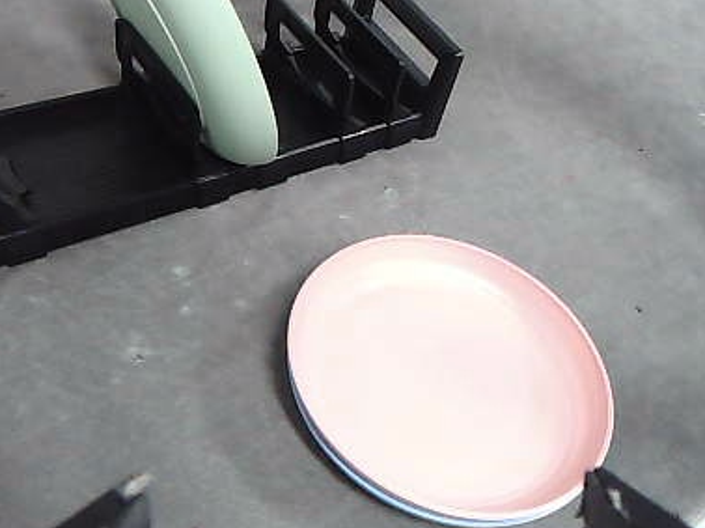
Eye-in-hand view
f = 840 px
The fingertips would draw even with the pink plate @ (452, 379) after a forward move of 36.8 cm.
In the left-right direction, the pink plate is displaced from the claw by 5.1 cm right.
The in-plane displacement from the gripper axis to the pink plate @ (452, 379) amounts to 5.1 cm right and 16.2 cm down.
